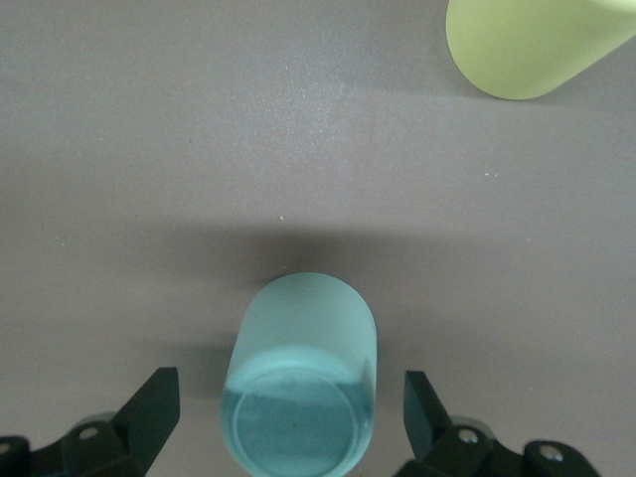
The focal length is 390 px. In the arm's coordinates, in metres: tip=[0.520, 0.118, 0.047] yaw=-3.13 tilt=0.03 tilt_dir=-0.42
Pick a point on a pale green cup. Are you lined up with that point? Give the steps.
Pale green cup: at (300, 382)
Going straight down, the gripper lands at: (295, 379)
Error right in the image ≈ 0.005 m
Error up in the image ≈ 0.015 m
Image right, in the arm's axes = (cos(yaw), sin(yaw)) = (cos(-3.13), sin(-3.13)) = (-1.000, -0.012)
Image up, in the arm's axes = (-sin(yaw), cos(yaw)) = (0.012, -1.000)
Move = error right × image right + error up × image up = 0.005 × (-1.000, -0.012) + 0.015 × (0.012, -1.000) = (-0.005, -0.015) m
Target = tip + move = (0.520, 0.118) + (-0.005, -0.015) = (0.515, 0.103) m
Length of the move = √((-0.005)² + (-0.015)²) = 0.016 m
Lined up (within 0.02 m)? 0.016 < 0.02, so yes
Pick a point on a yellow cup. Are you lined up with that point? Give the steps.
Yellow cup: at (532, 45)
Going straight down, the gripper lands at: (295, 379)
Error right in the image ≈ 0.097 m
Error up in the image ≈ 0.136 m
Image right, in the arm's axes = (cos(yaw), sin(yaw)) = (cos(-3.13), sin(-3.13)) = (-1.000, -0.012)
Image up, in the arm's axes = (-sin(yaw), cos(yaw)) = (0.012, -1.000)
Move = error right × image right + error up × image up = 0.097 × (-1.000, -0.012) + 0.136 × (0.012, -1.000) = (-0.095, -0.137) m
Target = tip + move = (0.520, 0.118) + (-0.095, -0.137) = (0.425, -0.019) m
Length of the move = √((-0.095)² + (-0.137)²) = 0.167 m
Lined up (within 0.02 m)? 0.167 ≥ 0.02, so no
